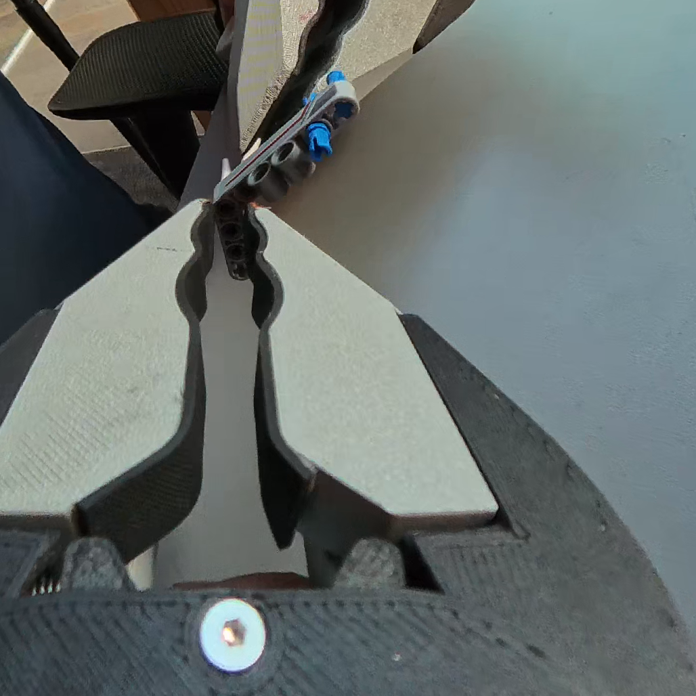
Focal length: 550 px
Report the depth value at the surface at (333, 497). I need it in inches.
2.8 inches

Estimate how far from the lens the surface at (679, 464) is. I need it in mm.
153 millimeters

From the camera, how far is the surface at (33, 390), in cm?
7.3 centimeters

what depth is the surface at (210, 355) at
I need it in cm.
19.5 centimeters

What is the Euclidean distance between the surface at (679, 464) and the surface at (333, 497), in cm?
11.1 centimeters

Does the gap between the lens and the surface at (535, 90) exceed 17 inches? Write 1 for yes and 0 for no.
0

